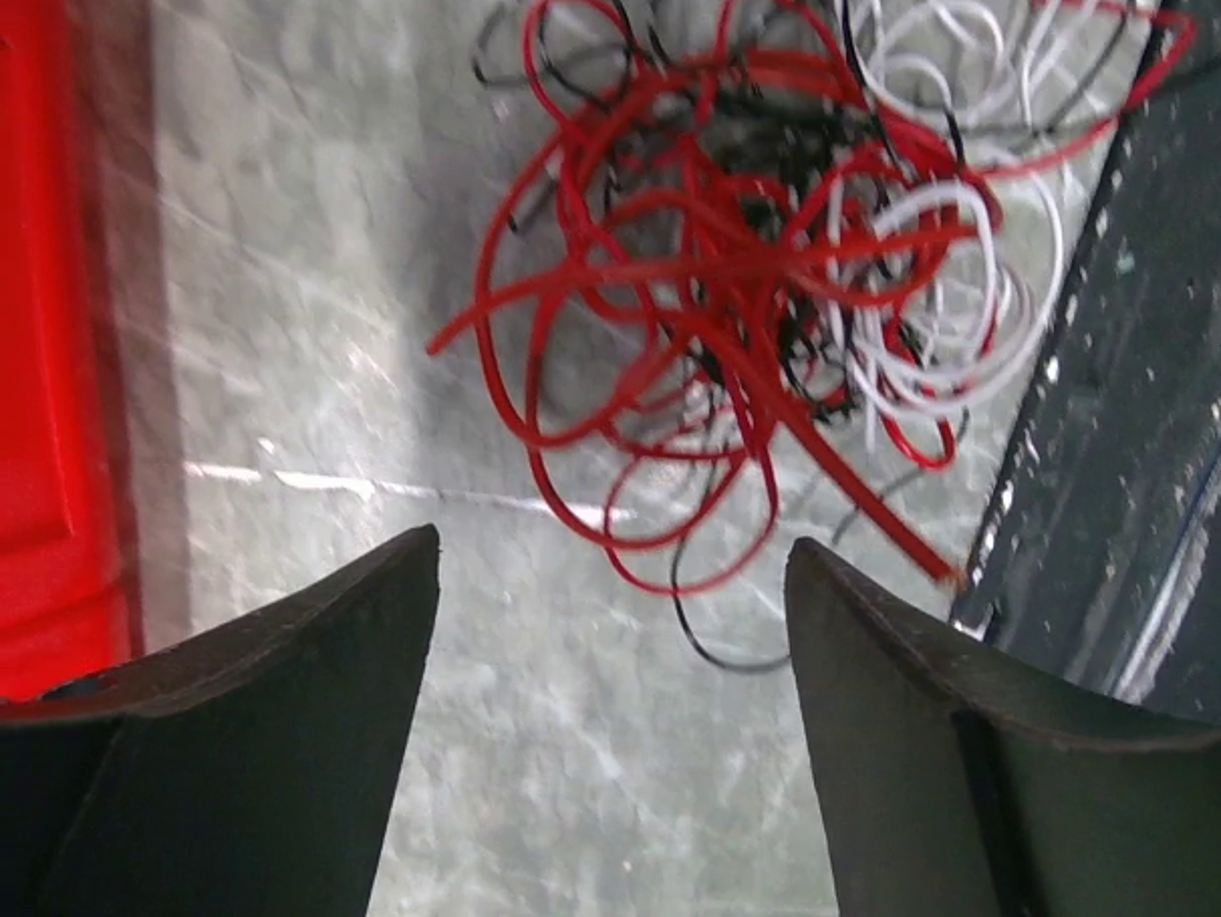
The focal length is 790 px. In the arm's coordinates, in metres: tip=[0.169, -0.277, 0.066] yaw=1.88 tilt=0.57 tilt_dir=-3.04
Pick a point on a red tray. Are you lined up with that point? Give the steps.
Red tray: pixel (65, 615)
Going straight down, the gripper lands at: (591, 457)
Gap right in the image ≈ -0.111 m
Gap up in the image ≈ -0.018 m
Image right, in the arm's axes = (cos(yaw), sin(yaw)) = (cos(1.88), sin(1.88)) = (-0.304, 0.953)
Image up, in the arm's axes = (-sin(yaw), cos(yaw)) = (-0.953, -0.304)
Move = gap right × image right + gap up × image up = -0.111 × (-0.304, 0.953) + (-0.018) × (-0.953, -0.304) = (0.051, -0.100) m
New position = tip + move = (0.169, -0.277) + (0.051, -0.100) = (0.220, -0.377) m
Distance to move = √(0.051² + (-0.100)²) = 0.112 m
Lined up (within 0.02 m)? 0.112 ≥ 0.02, so no
